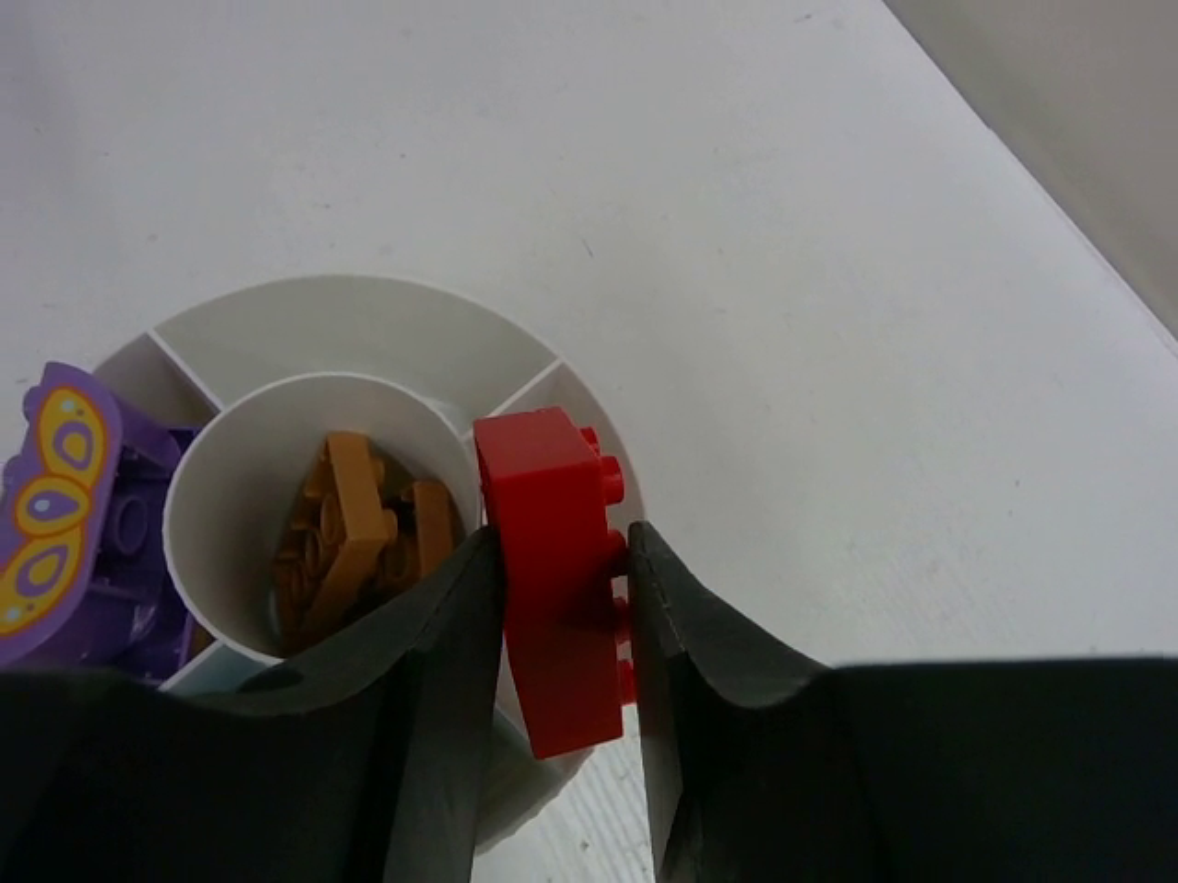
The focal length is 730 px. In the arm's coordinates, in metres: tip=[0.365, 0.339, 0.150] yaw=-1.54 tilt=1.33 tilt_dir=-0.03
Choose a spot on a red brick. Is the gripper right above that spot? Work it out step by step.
Red brick: at (547, 488)
Spot straight below the gripper: (567, 540)
Error right in the image: about -0.008 m
Error up in the image: about 0.001 m
Image right, in the arm's axes = (cos(yaw), sin(yaw)) = (cos(-1.54), sin(-1.54)) = (0.031, -1.000)
Image up, in the arm's axes = (-sin(yaw), cos(yaw)) = (1.000, 0.031)
Move = error right * image right + error up * image up = -0.008 * (0.031, -1.000) + 0.001 * (1.000, 0.031) = (0.001, 0.008) m
Goal = tip + move = (0.365, 0.339) + (0.001, 0.008) = (0.366, 0.347) m
Length of the move = sqrt(0.001^2 + 0.008^2) = 0.008 m
Lined up (within 0.02 m)? 0.008 < 0.02, so yes
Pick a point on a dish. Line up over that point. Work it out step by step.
Dish: at (350, 295)
Spot straight below the gripper: (567, 540)
Error right in the image: about -0.055 m
Error up in the image: about 0.078 m
Image right, in the arm's axes = (cos(yaw), sin(yaw)) = (cos(-1.54), sin(-1.54)) = (0.031, -1.000)
Image up, in the arm's axes = (-sin(yaw), cos(yaw)) = (1.000, 0.031)
Move = error right * image right + error up * image up = -0.055 * (0.031, -1.000) + 0.078 * (1.000, 0.031) = (0.076, 0.057) m
Goal = tip + move = (0.365, 0.339) + (0.076, 0.057) = (0.441, 0.396) m
Length of the move = sqrt(0.076^2 + 0.057^2) = 0.095 m
Lined up already (within 0.02 m)? 0.095 >= 0.02, so no
